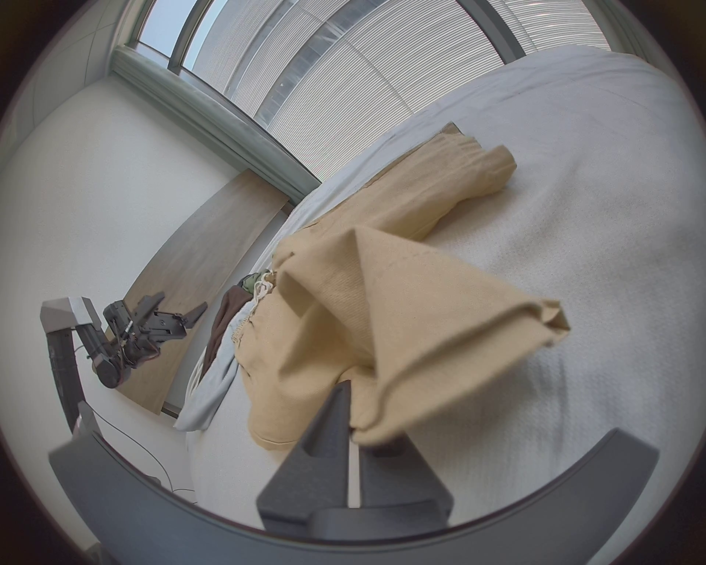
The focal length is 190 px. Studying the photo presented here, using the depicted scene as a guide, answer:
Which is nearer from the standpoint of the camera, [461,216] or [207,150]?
[461,216]

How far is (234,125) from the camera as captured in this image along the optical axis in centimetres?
85.6

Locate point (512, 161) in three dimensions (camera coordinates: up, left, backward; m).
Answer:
(0.085, -0.111, -0.094)

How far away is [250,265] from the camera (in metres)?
1.090

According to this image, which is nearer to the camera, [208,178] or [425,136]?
[425,136]

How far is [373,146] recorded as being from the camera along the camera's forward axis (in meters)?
0.719

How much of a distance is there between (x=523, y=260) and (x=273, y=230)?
139.4cm

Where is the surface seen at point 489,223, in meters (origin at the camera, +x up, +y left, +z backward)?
(0.041, -0.095, -0.111)

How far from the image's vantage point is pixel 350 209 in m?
0.274

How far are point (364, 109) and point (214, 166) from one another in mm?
1071

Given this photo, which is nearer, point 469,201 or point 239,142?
point 469,201

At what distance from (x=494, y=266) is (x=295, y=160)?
1.387m

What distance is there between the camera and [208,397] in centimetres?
30.2

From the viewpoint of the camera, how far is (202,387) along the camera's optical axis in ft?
1.094

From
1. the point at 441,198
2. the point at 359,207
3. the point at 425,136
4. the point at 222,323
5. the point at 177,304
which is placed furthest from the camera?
the point at 177,304

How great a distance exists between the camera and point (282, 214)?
1.316 metres

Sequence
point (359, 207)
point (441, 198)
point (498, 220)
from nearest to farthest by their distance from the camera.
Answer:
point (498, 220), point (441, 198), point (359, 207)

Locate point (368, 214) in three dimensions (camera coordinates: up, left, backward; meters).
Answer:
(0.075, -0.018, -0.203)

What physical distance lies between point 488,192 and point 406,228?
0.069 m

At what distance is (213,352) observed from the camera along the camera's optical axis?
407 millimetres

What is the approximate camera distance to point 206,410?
28.1 cm

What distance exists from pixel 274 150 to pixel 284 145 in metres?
0.143

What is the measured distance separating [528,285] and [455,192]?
8.2 centimetres
